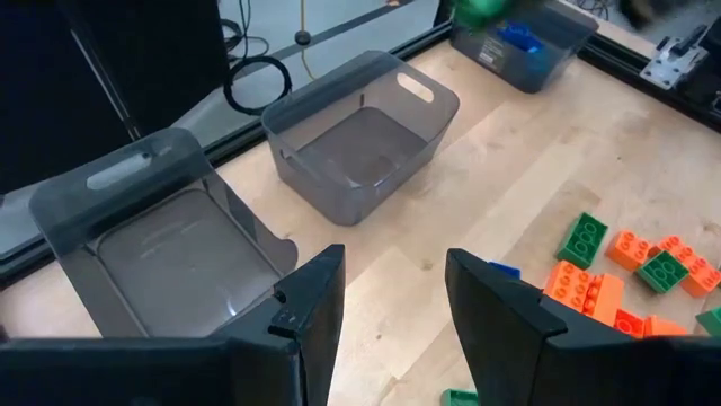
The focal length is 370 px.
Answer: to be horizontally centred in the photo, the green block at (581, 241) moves left.
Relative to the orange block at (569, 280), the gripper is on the left.
